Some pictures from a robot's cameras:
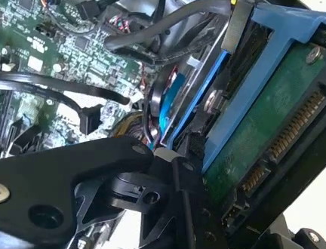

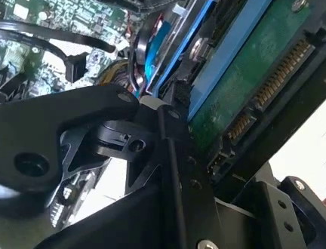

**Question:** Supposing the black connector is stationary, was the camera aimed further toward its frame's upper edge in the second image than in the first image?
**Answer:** no

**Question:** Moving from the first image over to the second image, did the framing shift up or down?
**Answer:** down

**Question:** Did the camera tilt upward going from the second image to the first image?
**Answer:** yes

